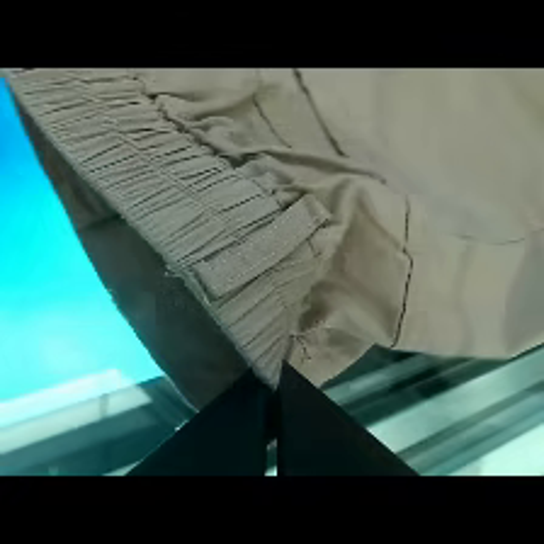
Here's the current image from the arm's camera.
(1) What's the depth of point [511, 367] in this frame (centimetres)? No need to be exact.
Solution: 38
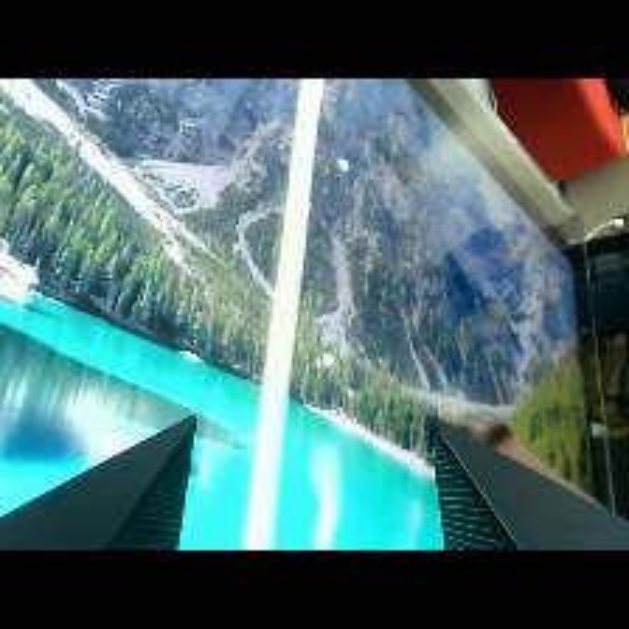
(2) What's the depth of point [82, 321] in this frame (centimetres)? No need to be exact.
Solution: 42
